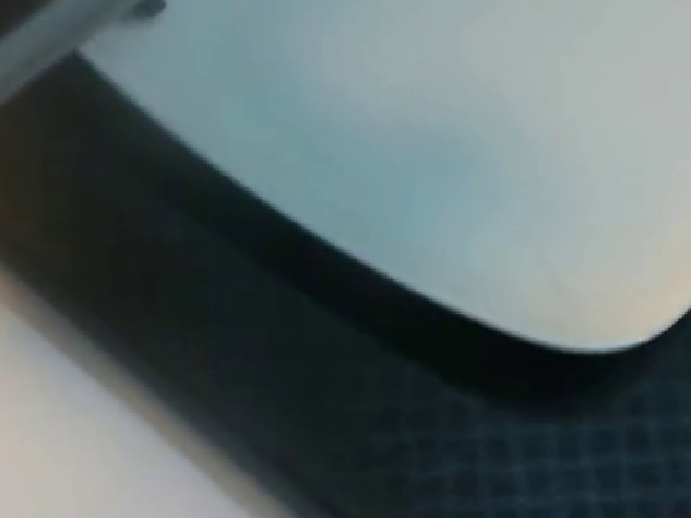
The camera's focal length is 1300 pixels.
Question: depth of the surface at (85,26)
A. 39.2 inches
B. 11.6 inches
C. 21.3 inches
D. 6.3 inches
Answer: B. 11.6 inches

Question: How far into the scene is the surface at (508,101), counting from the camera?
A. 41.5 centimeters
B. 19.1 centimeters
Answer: A. 41.5 centimeters

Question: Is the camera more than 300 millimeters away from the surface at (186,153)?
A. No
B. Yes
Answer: B. Yes

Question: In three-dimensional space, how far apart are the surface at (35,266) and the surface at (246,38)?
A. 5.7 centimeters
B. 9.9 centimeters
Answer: B. 9.9 centimeters

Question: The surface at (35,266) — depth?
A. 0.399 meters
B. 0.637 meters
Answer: A. 0.399 meters

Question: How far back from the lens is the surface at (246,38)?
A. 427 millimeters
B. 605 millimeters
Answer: A. 427 millimeters

